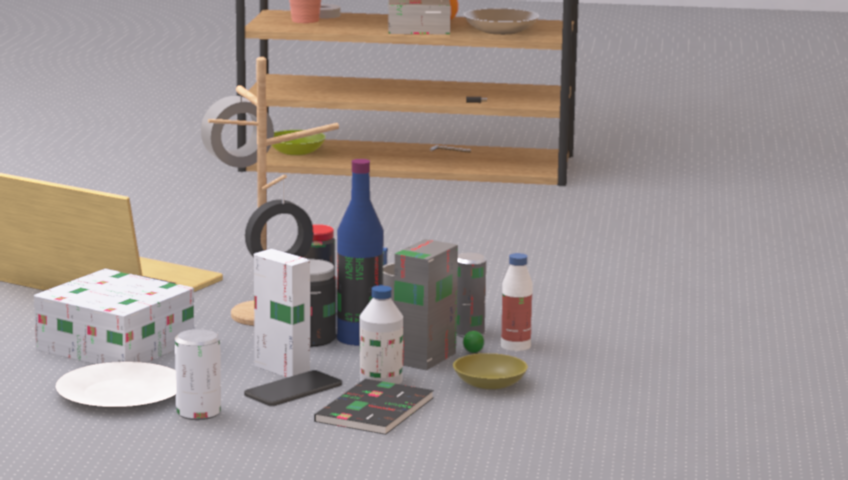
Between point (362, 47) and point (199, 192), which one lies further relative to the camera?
point (362, 47)

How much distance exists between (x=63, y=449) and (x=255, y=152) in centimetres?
78.2

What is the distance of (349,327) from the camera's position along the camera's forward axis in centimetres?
352.1

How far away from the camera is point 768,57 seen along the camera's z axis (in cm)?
586.8

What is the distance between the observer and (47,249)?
12.247ft

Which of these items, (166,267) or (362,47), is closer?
(166,267)

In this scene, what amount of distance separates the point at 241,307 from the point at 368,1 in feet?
10.082

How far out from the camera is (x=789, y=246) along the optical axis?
13.504 ft

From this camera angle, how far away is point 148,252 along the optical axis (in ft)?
13.184

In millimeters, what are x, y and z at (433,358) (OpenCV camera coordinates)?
(15, 188, 3429)

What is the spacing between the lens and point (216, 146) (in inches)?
143.41

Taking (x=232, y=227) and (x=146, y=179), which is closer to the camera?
(x=232, y=227)

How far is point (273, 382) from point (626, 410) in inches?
21.37

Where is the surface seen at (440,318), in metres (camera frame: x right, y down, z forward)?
(0.026, 0.124, 3.429)

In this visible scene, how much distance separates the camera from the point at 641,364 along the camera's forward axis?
11.347 ft

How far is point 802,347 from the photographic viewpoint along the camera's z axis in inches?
139.75

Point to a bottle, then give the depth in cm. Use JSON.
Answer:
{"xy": [381, 338], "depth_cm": 331.8}

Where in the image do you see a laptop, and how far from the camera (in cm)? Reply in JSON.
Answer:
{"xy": [75, 237], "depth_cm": 368.3}

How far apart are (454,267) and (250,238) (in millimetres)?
340
